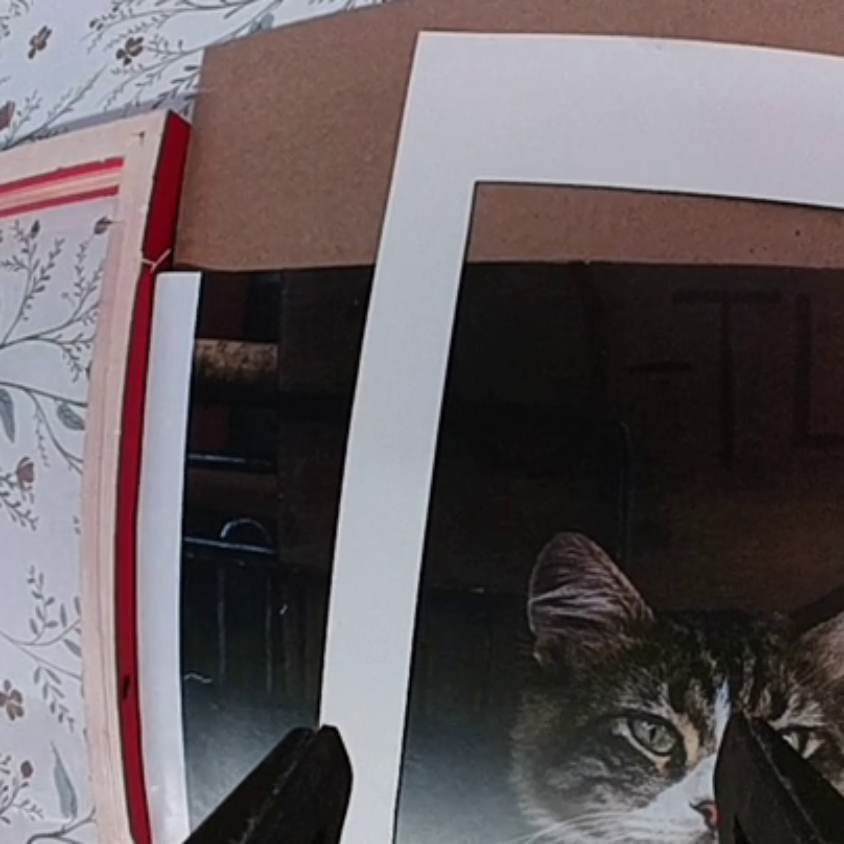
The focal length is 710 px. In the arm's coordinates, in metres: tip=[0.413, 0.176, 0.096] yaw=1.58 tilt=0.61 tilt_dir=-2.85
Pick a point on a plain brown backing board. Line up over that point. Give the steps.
Plain brown backing board: at (297, 118)
Going straight down, the gripper lands at: (586, 644)
Error right in the picture ≈ -0.086 m
Error up in the picture ≈ 0.158 m
Picture right, in the arm's axes = (cos(yaw), sin(yaw)) = (cos(1.58), sin(1.58)) = (-0.009, 1.000)
Picture up, in the arm's axes = (-sin(yaw), cos(yaw)) = (-1.000, -0.009)
Move = error right × picture right + error up × picture up = -0.086 × (-0.009, 1.000) + 0.158 × (-1.000, -0.009) = (-0.157, -0.087) m
New position = tip + move = (0.413, 0.176) + (-0.157, -0.087) = (0.256, 0.089) m
Length of the move = √((-0.157)² + (-0.087)²) = 0.179 m
Already lined up (within 0.02 m)? 0.179 ≥ 0.02, so no
